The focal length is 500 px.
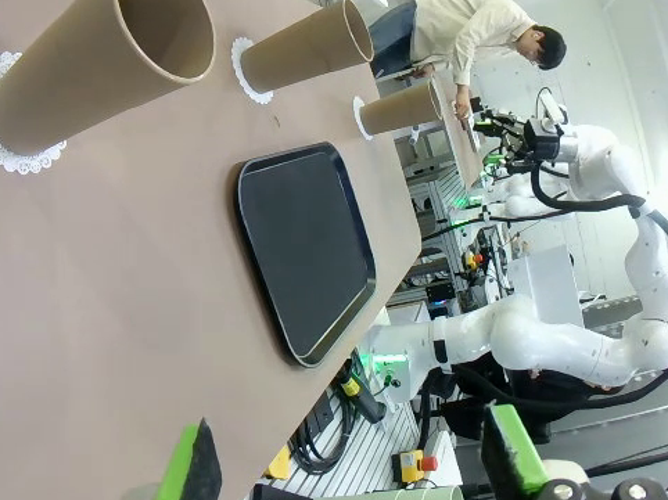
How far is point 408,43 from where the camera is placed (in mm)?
2334

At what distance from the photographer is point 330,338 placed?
0.707m

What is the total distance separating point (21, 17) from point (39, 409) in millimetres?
289

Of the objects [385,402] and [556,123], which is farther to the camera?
[385,402]

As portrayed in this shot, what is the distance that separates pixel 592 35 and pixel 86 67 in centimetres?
489.8

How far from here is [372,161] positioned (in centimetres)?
116.6

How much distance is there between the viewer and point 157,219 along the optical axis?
17.09 inches

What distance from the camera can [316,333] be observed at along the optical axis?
2.253 feet

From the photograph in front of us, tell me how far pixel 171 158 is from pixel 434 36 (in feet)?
6.888

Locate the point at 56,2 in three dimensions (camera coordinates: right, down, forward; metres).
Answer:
(-0.237, -0.210, 0.345)

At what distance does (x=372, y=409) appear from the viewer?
98.7cm

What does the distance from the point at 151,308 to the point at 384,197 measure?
2.812 feet

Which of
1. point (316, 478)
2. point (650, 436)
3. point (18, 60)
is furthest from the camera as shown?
point (650, 436)

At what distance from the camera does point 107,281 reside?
1.186ft

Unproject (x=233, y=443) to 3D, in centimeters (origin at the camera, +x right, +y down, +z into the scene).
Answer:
(-9.8, 18.8, 45.8)

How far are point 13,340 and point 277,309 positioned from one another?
0.332 meters

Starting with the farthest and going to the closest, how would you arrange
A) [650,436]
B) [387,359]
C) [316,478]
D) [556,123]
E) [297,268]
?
[650,436] > [387,359] > [556,123] > [316,478] > [297,268]

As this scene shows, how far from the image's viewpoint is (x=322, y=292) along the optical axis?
0.739m

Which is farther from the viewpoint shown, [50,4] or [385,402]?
[385,402]

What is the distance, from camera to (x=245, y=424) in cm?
48.6

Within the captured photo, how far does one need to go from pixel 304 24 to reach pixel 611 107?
174.03 inches

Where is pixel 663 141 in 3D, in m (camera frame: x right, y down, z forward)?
(2.877, -0.958, 3.689)

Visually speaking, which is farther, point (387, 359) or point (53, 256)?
point (387, 359)
